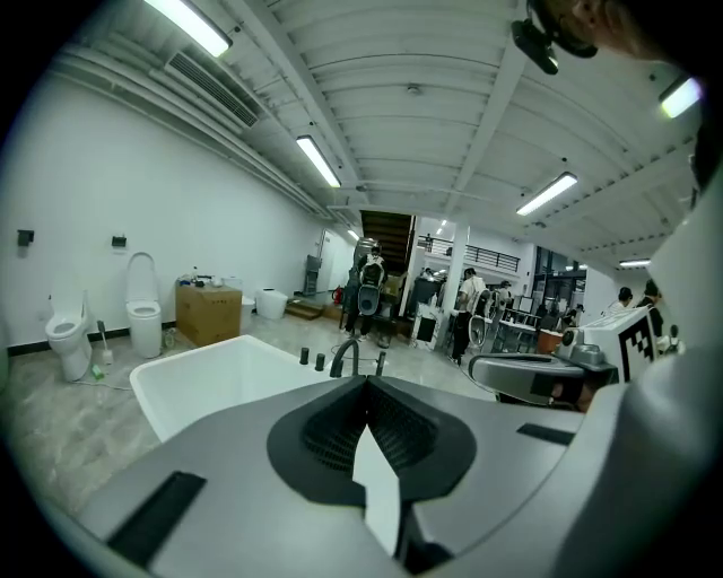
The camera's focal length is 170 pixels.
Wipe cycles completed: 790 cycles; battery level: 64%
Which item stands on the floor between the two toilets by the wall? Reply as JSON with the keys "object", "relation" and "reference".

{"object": "toilet brush", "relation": "between", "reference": "the two toilets"}

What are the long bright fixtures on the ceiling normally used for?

Lighting the room

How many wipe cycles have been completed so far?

790 cycles

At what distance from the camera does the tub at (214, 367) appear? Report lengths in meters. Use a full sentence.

The tub at (214, 367) has a depth from the camera of 0.70 metres.

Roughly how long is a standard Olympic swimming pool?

A standard Olympic swimming pool is 50 metres long.

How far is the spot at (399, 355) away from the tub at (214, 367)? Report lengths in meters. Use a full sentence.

Measured point to point, the spot at (399, 355) and the tub at (214, 367) are 2.40 metres apart.

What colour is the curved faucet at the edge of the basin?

The curved faucet is black.

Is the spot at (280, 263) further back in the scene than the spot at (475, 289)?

Yep.

